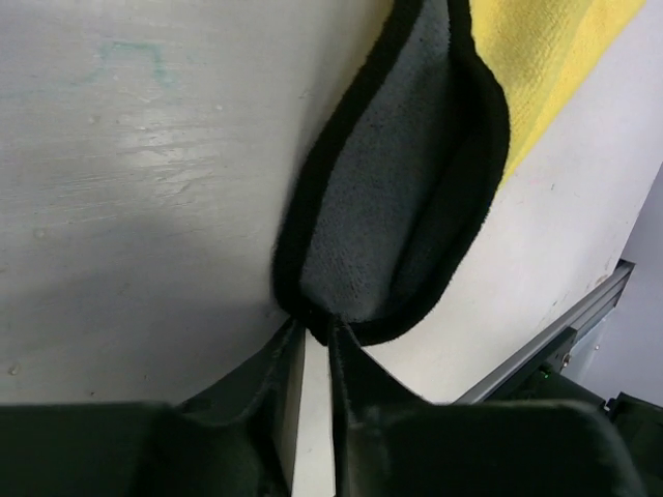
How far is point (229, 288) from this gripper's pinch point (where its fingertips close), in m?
0.04

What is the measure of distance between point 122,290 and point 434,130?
4.56 inches

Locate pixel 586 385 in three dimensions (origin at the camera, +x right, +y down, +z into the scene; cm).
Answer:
(41.2, 22.2, 66.2)

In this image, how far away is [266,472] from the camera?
0.07m

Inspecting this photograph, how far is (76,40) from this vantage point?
0.256 feet

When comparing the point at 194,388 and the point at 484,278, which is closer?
the point at 194,388

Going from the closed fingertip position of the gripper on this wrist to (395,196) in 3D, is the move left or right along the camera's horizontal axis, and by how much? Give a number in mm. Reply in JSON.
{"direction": "right", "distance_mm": 29}

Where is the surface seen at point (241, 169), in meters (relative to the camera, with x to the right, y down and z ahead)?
(-0.027, -0.023, 0.113)

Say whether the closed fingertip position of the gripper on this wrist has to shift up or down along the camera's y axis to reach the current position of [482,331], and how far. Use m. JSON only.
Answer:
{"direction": "down", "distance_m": 0.033}

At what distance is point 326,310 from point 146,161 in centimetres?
8.1

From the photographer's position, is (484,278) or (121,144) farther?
(484,278)

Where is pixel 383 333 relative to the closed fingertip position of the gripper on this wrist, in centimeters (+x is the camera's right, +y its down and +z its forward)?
(2.7, 0.9, 1.8)

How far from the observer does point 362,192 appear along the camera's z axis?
0.14m

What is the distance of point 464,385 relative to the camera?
0.31 meters

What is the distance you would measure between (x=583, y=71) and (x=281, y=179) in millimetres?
196

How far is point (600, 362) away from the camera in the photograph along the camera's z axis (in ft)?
2.09

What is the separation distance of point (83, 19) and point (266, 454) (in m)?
0.09

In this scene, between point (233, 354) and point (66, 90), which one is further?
point (233, 354)

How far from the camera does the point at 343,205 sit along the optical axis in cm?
13.8

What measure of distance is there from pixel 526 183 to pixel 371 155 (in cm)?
14.4

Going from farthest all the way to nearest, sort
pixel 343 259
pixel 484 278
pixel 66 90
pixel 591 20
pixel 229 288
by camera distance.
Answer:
pixel 484 278 → pixel 591 20 → pixel 343 259 → pixel 229 288 → pixel 66 90

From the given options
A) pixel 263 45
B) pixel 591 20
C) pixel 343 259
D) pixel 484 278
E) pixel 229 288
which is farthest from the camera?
pixel 484 278

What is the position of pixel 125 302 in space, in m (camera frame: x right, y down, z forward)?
(-0.056, 0.013, 0.105)

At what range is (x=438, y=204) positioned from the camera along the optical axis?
16.2 centimetres

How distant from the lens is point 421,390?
0.845 feet

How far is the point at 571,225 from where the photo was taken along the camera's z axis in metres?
0.33

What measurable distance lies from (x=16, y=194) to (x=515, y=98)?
0.565 feet
